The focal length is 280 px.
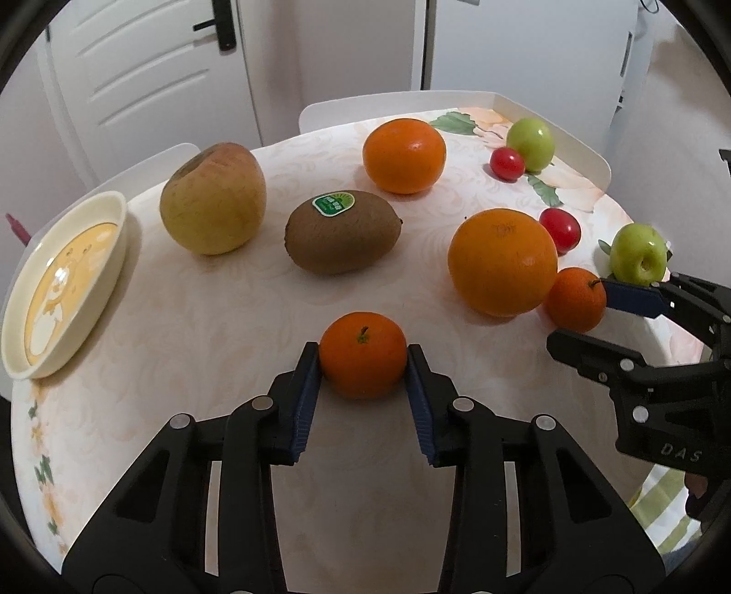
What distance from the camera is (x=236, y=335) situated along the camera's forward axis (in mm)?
132

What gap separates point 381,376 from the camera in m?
0.099

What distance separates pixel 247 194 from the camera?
140 mm

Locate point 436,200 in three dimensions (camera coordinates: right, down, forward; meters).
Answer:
(0.053, -0.057, 0.195)

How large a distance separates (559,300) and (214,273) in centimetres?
19.9

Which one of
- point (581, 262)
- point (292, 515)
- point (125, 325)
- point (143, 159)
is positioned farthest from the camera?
point (143, 159)

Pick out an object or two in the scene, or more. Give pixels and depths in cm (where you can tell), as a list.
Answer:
- small mandarin (363,370): 9.7 cm
- kiwi (342,230): 13.2 cm
- yellow apple (212,198): 12.7 cm
- cream dish (119,237)

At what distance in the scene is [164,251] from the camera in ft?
0.552

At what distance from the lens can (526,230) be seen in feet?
0.377

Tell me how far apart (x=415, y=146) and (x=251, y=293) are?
13.6 cm

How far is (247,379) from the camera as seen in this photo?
0.118 metres

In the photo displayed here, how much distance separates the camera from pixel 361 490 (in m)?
0.090

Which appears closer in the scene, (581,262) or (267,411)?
(267,411)

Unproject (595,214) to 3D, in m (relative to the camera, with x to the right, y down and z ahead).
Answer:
(0.218, -0.061, 0.194)

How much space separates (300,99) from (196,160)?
3.386 ft

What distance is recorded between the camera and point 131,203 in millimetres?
207

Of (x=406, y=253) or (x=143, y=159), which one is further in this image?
(x=143, y=159)

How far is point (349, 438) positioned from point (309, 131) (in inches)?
10.62
